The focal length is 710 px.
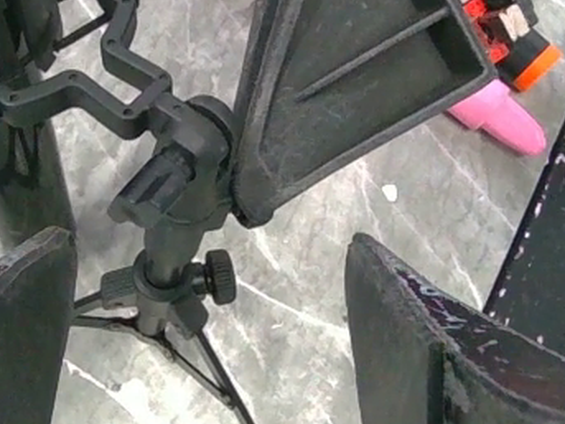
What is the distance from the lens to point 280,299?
1.199 feet

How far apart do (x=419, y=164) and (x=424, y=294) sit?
0.316 m

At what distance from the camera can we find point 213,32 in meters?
0.422

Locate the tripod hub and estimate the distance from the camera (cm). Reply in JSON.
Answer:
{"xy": [172, 284], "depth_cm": 26.3}

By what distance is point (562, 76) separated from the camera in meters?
0.468

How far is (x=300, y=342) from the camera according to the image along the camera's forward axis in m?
0.359

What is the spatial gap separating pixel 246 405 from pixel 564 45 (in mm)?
320

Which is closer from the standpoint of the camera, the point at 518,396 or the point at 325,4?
the point at 518,396

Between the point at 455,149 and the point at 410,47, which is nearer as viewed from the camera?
the point at 410,47

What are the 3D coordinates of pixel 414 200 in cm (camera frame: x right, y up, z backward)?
(7.3, 0.7, -40.6)

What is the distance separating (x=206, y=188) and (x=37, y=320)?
8.1 cm

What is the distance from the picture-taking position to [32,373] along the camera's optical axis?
0.385ft

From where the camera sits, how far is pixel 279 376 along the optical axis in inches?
13.81

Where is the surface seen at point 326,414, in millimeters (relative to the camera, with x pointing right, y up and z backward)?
(20, -96, -348)

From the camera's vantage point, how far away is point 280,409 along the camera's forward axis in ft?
1.129

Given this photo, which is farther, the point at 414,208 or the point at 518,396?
the point at 414,208

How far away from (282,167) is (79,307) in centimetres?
17.3

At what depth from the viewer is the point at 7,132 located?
224 millimetres
